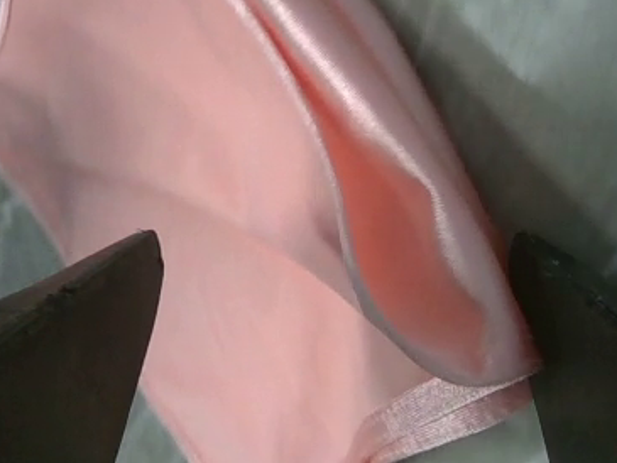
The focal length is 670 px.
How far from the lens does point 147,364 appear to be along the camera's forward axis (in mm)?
318

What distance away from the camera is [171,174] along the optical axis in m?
0.247

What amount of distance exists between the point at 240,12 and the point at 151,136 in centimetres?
9.0

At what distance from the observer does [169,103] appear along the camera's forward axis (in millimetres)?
231

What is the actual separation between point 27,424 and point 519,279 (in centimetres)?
9.7

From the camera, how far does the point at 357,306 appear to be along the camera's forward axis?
0.189 meters

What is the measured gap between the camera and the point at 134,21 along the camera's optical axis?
0.752ft

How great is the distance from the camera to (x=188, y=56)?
21.1 cm

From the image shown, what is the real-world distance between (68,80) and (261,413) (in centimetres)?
15.7

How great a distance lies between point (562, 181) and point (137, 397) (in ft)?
0.896

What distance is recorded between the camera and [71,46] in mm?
268

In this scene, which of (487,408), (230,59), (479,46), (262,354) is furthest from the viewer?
(262,354)

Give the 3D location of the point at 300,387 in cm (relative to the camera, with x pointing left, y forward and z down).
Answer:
(0.3, 23.3, 5.3)

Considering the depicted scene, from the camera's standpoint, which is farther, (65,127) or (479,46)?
(65,127)

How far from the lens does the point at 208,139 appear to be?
22.0 cm

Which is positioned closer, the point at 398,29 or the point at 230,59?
the point at 398,29

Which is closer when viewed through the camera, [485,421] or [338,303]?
[485,421]

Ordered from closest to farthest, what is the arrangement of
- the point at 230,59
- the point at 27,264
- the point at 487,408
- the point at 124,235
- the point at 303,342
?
the point at 487,408
the point at 230,59
the point at 303,342
the point at 124,235
the point at 27,264

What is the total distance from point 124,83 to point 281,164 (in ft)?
0.297

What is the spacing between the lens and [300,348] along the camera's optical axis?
225mm

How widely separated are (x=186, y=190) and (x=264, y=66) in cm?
7.8

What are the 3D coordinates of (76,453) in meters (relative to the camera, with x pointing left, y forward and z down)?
(0.037, 0.113, 0.036)

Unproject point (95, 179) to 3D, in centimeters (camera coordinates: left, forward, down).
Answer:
(9.2, 29.5, -2.3)
